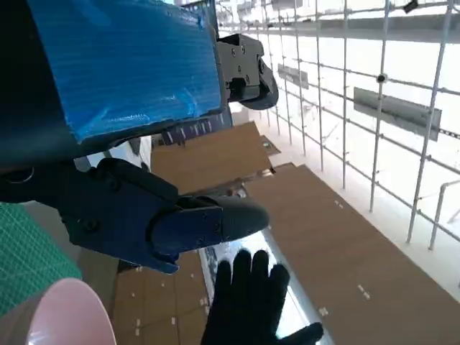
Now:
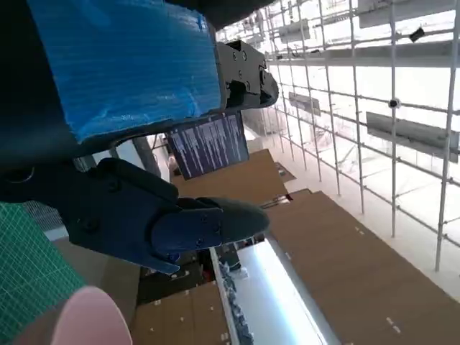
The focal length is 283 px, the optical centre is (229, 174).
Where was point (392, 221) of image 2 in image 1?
[370, 196]
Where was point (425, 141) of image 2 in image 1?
[408, 118]
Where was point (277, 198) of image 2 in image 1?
[261, 171]
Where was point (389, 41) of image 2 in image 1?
[383, 12]
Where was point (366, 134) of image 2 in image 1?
[352, 110]
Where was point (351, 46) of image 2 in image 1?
[343, 16]
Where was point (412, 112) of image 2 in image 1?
[399, 88]
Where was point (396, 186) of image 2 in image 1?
[377, 162]
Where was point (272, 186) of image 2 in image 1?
[257, 161]
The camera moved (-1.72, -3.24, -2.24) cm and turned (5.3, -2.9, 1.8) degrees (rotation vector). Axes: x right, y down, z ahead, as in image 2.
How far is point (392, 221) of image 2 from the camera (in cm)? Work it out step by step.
Match in image 1: (370, 196)
Lens distortion: small
Without the rotation = (370, 196) rotated by (-5.3, 2.9, -1.8) degrees = (391, 219)
Parallax in y = 219 - 221 = -2 px, too small to triangulate
Estimated depth ≈ 333.7 cm
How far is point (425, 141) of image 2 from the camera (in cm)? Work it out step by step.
Match in image 1: (408, 118)
Lens distortion: small
Without the rotation = (408, 118) rotated by (-5.3, 2.9, -1.8) degrees = (424, 137)
Parallax in y = 137 - 141 = -4 px, too small to triangulate
Estimated depth ≈ 267.8 cm
